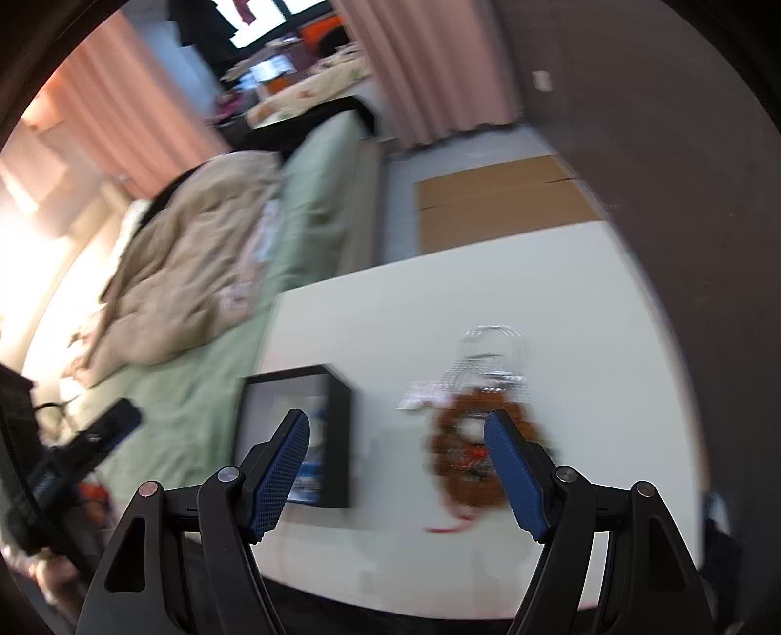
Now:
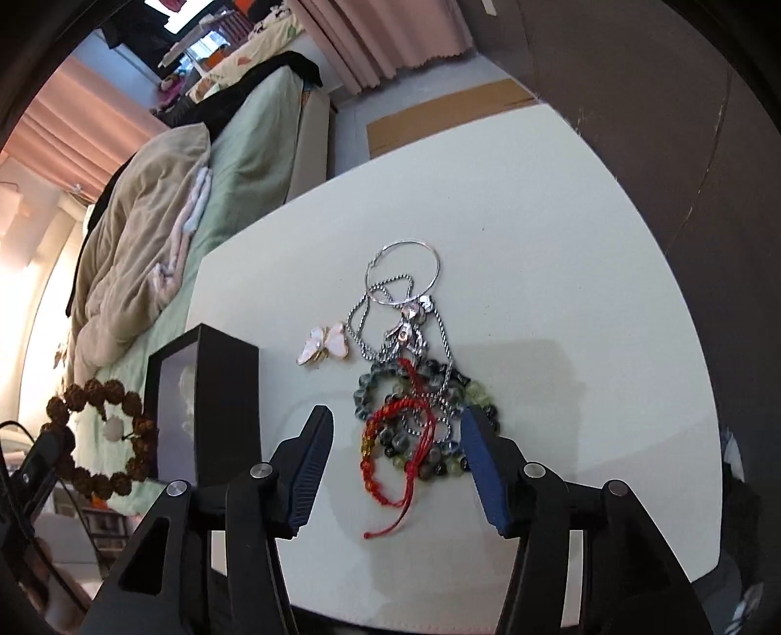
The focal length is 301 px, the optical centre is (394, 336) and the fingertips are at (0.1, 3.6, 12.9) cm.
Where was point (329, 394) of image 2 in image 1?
[421, 433]
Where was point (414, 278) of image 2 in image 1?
[506, 357]
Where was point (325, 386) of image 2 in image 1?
[420, 427]
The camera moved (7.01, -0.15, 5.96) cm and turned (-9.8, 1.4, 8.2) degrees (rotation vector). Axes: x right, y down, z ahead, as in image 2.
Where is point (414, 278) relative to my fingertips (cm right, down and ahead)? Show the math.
Match in image 1: (506, 357)
Lens distortion: small
Without the rotation = (506, 357) rotated by (9.8, -1.4, -8.2) degrees = (497, 290)
Shift in x = 497 − 414 = 83 px
Pixels from centre = 497 − 394 = 103 px
Depth = (focal length × move right − pixels from centre × move ahead) ÷ shift = (301 × 7.01 − 103 × 5.96) ÷ 83 = (2110.01 − 613.88) ÷ 83 = 1496.13 ÷ 83 = 18.0 cm
Right of the camera = (x − centre x) × depth ÷ focal length = (414 − 394) × 18.0 ÷ 301 = 1.2 cm
Down from the camera = (y − centre y) × depth ÷ focal length = (278 − 336) × 18.0 ÷ 301 = -3.5 cm
From the fingertips = (right, down, depth) − fingertips = (1.2, -3.5, 18.0) − (0.1, 3.6, 12.9) = (1.1, -7.1, 5.1) cm
Between the fingers? no
